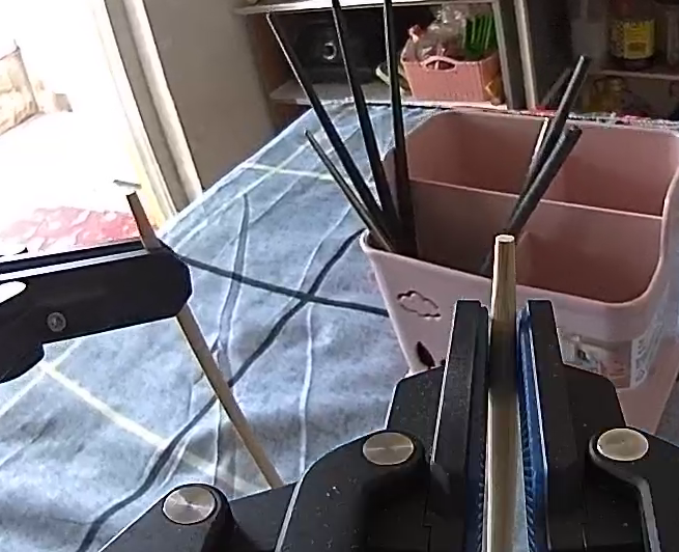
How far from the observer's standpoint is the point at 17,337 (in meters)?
0.13

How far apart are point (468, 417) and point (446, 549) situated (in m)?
0.02

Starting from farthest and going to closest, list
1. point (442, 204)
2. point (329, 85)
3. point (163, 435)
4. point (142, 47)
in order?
point (329, 85)
point (142, 47)
point (163, 435)
point (442, 204)

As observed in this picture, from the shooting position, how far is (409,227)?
1.109 feet

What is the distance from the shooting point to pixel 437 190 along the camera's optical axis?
1.051 feet

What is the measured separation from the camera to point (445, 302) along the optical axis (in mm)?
298

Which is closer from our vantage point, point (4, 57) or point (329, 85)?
point (329, 85)

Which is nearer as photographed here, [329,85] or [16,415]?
[16,415]

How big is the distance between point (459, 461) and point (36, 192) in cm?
301.9

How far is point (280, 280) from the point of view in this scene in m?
0.49

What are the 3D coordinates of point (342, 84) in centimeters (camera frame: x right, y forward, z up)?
(0.0, 160.7, 49.0)

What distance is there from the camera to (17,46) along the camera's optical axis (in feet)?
11.57

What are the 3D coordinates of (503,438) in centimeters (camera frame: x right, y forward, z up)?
(2.7, 10.6, -2.9)

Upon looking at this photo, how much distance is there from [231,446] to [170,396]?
2.84 inches

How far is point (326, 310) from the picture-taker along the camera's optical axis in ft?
1.47

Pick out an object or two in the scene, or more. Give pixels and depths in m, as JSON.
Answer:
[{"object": "pink utensil caddy", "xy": [645, 232], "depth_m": 0.252}]

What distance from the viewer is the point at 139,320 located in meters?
0.16

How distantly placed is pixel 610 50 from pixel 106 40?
1.24 m
